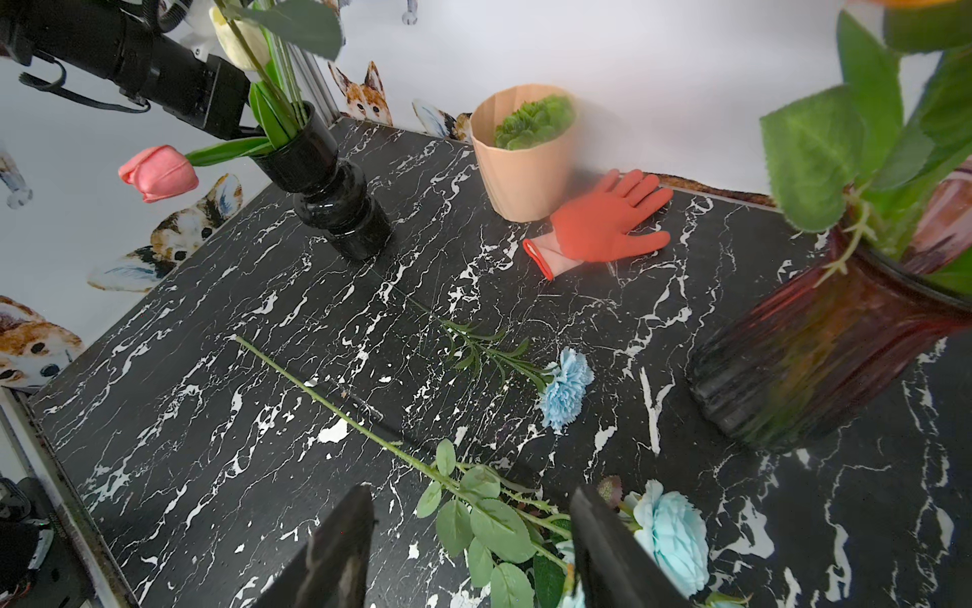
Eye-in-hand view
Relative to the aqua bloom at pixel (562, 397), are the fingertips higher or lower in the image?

lower

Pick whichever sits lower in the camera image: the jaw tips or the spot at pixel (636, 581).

the spot at pixel (636, 581)

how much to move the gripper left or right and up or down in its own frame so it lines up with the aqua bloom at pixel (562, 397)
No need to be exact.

3 in to the right; 5 in down

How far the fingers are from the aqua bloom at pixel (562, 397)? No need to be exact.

roughly 9 in

